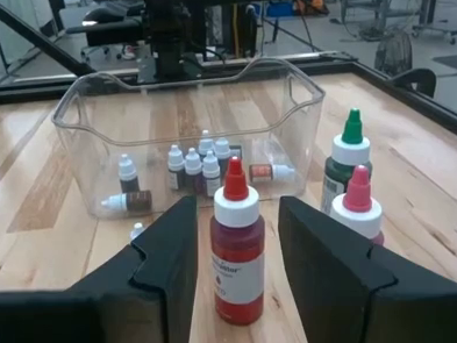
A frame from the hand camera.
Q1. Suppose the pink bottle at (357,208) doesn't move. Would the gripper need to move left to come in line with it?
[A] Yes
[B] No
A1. B

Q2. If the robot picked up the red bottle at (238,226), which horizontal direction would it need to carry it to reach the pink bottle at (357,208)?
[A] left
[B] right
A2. B

